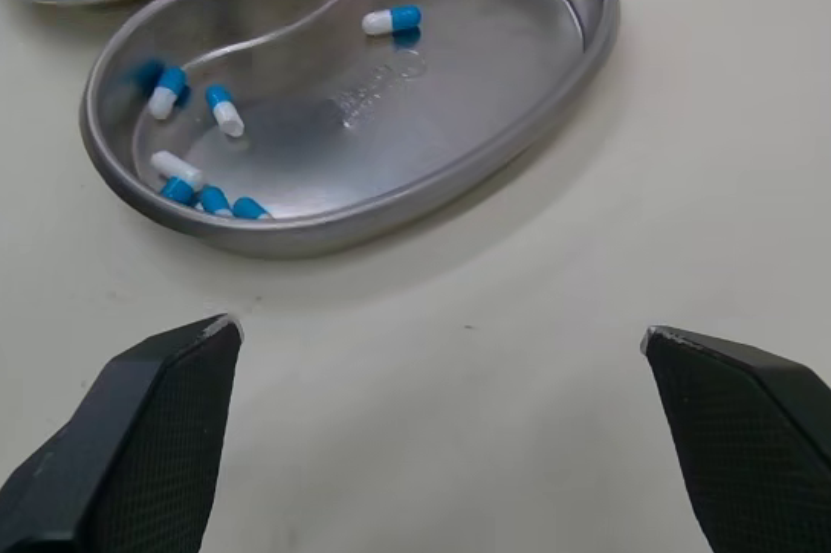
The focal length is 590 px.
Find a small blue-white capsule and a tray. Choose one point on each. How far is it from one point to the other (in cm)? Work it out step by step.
Small blue-white capsule: pixel (400, 19), depth ≈ 20.9 cm
Tray: pixel (370, 133), depth ≈ 19.8 cm
Difference in the image plane ≈ 4.6 cm
Depth difference = 20.9 - 19.8 = 1.1 cm
Distance = √(difference in the image plane² + depth difference²) = √(4.6² + 1.1²) = 4.7 cm
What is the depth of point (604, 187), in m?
0.184
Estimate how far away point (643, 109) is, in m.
0.198
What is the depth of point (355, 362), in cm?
15.9
